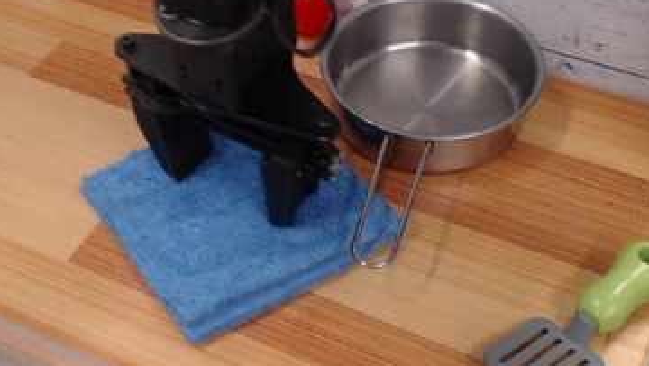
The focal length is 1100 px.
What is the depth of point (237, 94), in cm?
40.8
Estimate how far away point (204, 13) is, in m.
0.378
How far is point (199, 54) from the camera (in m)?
0.399
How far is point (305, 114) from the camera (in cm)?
41.3
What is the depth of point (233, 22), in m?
0.380
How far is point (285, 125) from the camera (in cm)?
41.1
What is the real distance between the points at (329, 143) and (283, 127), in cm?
1.8
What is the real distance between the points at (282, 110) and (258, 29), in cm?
3.4
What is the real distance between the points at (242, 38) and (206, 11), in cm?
1.6
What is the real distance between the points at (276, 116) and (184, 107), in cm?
5.0
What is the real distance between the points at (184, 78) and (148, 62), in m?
0.026
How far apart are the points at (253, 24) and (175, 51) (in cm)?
3.8
